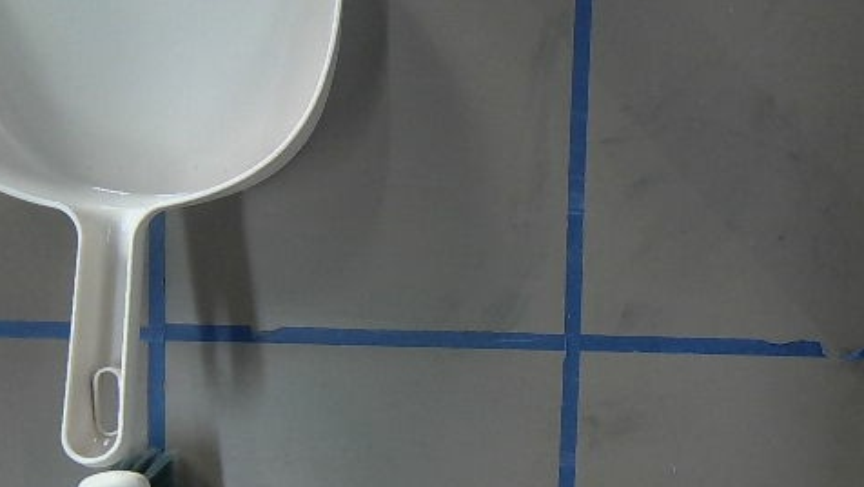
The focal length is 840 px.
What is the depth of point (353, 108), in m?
0.485
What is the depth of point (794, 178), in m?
0.501
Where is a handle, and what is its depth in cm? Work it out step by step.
Position in the image: (104, 424)
Edges: (103, 466), (105, 210)
Size in the image = √((105 - 103)² + (466 - 210)²) = 256 px
True size ≈ 13.3 cm
Depth = focal length · true size / size in the image = 840 · 13.3 / 256 = 43.6 cm
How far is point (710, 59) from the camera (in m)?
0.493
